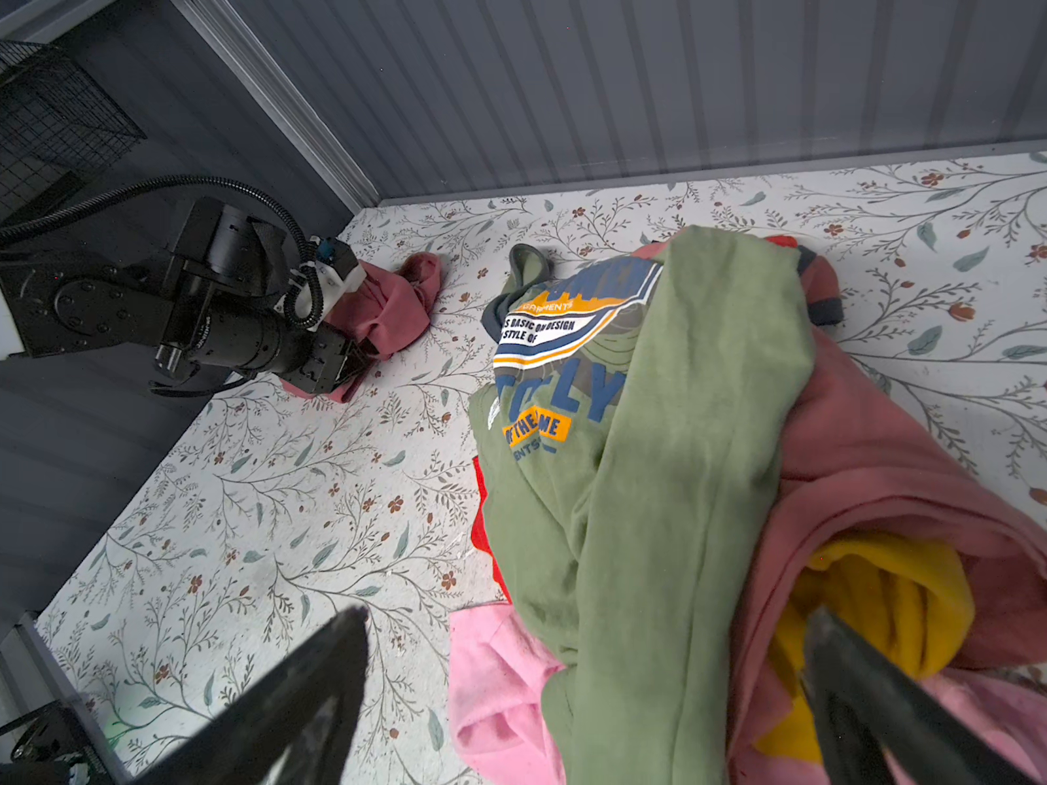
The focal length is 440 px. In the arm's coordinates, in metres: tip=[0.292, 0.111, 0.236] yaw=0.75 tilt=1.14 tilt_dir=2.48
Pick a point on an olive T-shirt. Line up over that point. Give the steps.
Olive T-shirt: pixel (660, 442)
Spot straight below the gripper: (660, 674)
Gap right in the image: about 0.010 m
Gap up in the image: about 0.083 m
Image right, in the arm's axes = (cos(yaw), sin(yaw)) = (cos(0.75), sin(0.75)) = (0.732, 0.682)
Image up, in the arm's axes = (-sin(yaw), cos(yaw)) = (-0.682, 0.732)
Move = gap right * image right + gap up * image up = 0.010 * (0.732, 0.682) + 0.083 * (-0.682, 0.732) = (-0.049, 0.068) m
Goal = tip + move = (0.292, 0.111) + (-0.049, 0.068) = (0.243, 0.179) m
Distance to move = sqrt((-0.049)^2 + 0.068^2) = 0.084 m
Lined up to begin with (within 0.02 m)? 0.084 >= 0.02, so no
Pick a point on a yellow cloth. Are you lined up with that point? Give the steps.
Yellow cloth: pixel (878, 597)
Spot straight below the gripper: (660, 674)
Gap right in the image: about 0.091 m
Gap up in the image: about 0.030 m
Image right, in the arm's axes = (cos(yaw), sin(yaw)) = (cos(0.75), sin(0.75)) = (0.732, 0.682)
Image up, in the arm's axes = (-sin(yaw), cos(yaw)) = (-0.682, 0.732)
Move = gap right * image right + gap up * image up = 0.091 * (0.732, 0.682) + 0.030 * (-0.682, 0.732) = (0.046, 0.084) m
Goal = tip + move = (0.292, 0.111) + (0.046, 0.084) = (0.338, 0.195) m
Distance to move = sqrt(0.046^2 + 0.084^2) = 0.096 m
Lined up (within 0.02 m)? 0.096 >= 0.02, so no
